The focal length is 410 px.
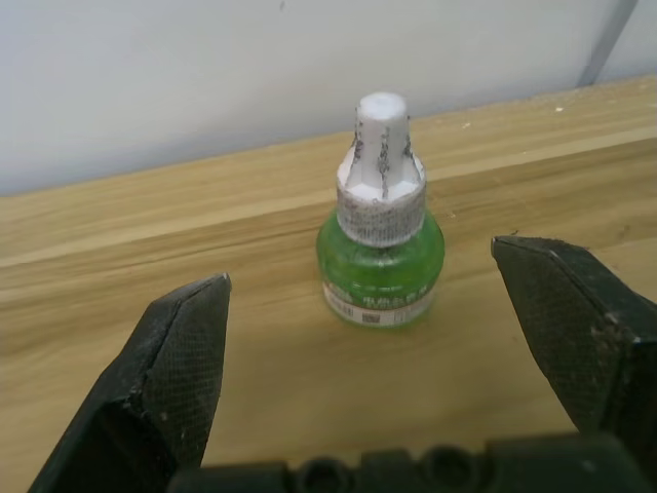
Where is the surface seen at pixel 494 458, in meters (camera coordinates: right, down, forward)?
(0.022, 0.028, 0.053)

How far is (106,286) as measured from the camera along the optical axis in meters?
0.18

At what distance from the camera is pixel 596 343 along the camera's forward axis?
65 millimetres

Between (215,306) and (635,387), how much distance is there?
80 millimetres

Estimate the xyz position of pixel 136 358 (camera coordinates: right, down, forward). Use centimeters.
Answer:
(-3.2, 1.9, 6.6)

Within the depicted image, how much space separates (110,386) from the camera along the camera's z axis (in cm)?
6.1

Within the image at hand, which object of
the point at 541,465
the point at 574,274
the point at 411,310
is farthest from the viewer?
the point at 411,310

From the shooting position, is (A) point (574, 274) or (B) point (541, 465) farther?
(A) point (574, 274)

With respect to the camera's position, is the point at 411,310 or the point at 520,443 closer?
the point at 520,443

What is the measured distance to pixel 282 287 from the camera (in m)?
0.17

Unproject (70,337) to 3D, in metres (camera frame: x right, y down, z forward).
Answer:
(-0.108, 0.038, 0.164)

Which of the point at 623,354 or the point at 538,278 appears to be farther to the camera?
the point at 538,278

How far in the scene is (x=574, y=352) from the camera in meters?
0.07

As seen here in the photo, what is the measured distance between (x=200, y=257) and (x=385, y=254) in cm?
10.0

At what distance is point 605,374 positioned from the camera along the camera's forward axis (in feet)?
0.21

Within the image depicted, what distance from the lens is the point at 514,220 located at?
196 millimetres

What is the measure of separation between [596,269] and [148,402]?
80 millimetres

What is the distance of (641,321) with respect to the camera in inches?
2.39

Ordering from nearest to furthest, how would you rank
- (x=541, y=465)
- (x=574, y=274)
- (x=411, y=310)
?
(x=541, y=465), (x=574, y=274), (x=411, y=310)

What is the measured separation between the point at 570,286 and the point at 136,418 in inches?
2.98

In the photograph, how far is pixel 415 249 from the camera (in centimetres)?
12.9

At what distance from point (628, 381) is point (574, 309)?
0.01 m
